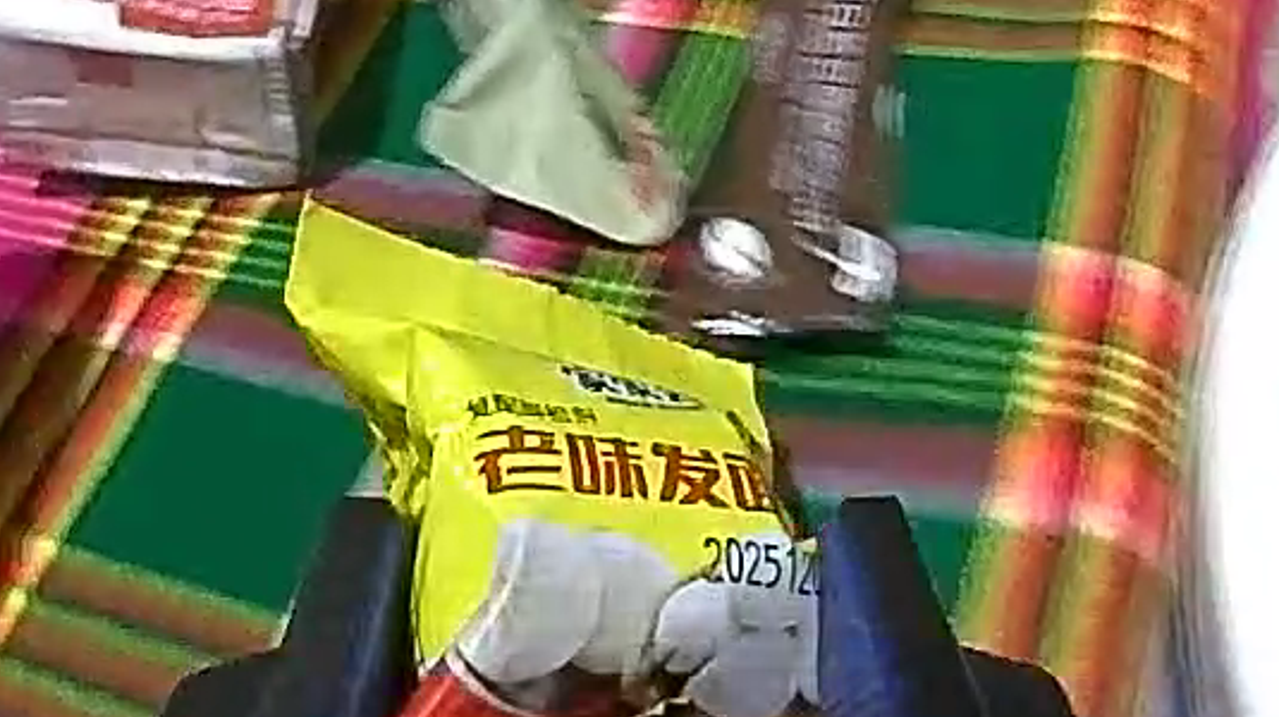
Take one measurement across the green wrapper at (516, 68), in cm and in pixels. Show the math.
Physical size: about 2.9 cm
Opposite edges: (419, 125), (599, 21)
Apparent size = sqrt((599 - 419)^2 + (125 - 21)^2) = 208 px
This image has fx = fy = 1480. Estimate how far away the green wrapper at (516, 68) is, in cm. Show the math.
Distance = focal length * physical size / apparent size = 1480 * 2.9 / 208 = 20.6 cm
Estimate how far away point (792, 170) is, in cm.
19.1
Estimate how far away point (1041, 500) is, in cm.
16.1
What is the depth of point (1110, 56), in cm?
20.6
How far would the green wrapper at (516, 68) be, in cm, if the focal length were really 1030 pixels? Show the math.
Distance = focal length * physical size / apparent size = 1030 * 2.9 / 208 = 14.4 cm
